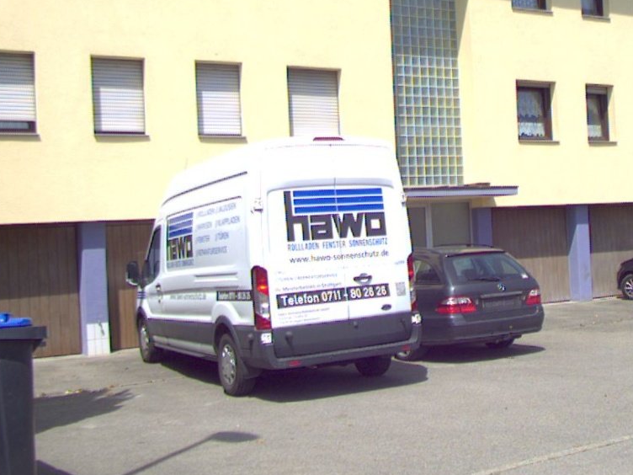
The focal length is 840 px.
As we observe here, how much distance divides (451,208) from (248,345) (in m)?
9.55

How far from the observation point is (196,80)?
14783mm

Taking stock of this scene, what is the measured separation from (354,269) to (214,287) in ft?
5.78

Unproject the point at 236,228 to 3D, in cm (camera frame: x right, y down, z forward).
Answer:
(-85, -9, 905)

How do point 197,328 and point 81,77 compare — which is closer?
point 197,328

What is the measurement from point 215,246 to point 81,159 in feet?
16.6

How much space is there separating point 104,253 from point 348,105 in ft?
17.1

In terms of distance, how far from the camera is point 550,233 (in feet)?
61.1

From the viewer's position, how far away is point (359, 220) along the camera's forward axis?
904 cm

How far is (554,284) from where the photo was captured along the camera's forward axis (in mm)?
18605

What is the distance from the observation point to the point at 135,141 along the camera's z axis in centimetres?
1408

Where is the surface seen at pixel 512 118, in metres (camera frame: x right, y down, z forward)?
(4.18, -2.44, 17.58)

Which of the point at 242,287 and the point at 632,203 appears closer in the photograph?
the point at 242,287

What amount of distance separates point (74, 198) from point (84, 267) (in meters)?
1.10

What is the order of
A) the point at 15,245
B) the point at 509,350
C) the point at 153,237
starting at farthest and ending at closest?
the point at 15,245 > the point at 153,237 > the point at 509,350

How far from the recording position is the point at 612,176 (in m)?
18.8

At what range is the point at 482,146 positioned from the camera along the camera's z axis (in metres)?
17.2

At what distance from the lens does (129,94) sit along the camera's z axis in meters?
14.2

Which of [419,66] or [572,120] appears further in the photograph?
[572,120]

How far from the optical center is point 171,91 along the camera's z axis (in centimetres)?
1435

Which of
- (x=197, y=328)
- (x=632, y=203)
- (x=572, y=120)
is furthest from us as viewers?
(x=632, y=203)

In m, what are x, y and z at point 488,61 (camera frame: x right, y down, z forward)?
(3.61, -3.54, 17.32)

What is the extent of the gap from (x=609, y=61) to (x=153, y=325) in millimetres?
12330
